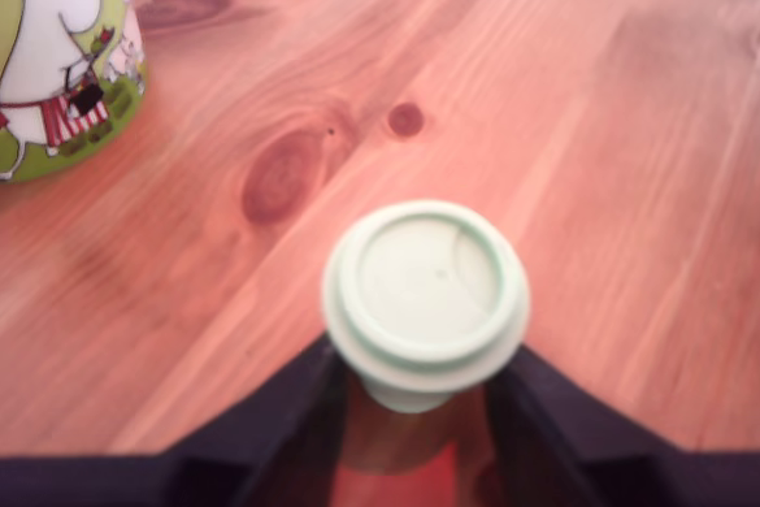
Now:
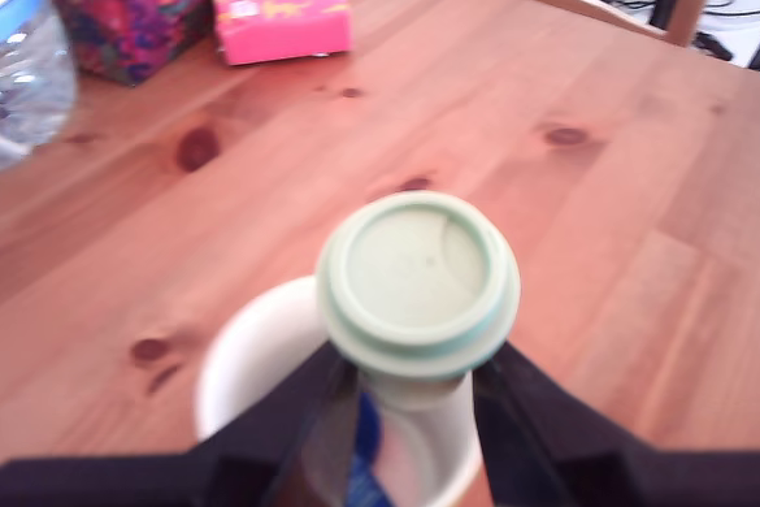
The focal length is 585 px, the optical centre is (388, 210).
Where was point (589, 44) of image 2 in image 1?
out of view
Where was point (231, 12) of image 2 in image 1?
out of view
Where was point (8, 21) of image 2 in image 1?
out of view
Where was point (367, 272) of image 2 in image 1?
moved
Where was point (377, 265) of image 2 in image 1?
moved
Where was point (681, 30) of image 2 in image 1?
out of view
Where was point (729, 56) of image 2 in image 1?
out of view
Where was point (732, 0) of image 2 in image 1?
out of view
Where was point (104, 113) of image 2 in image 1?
out of view
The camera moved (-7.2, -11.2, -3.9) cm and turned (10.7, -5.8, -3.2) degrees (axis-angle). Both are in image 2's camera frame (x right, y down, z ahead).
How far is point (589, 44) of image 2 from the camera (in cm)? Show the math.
Match in image 1: out of view, so can't triangulate
Estimated depth ≈ 44.9 cm
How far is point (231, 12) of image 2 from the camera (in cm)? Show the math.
Match in image 1: out of view, so can't triangulate
Estimated depth ≈ 40.1 cm
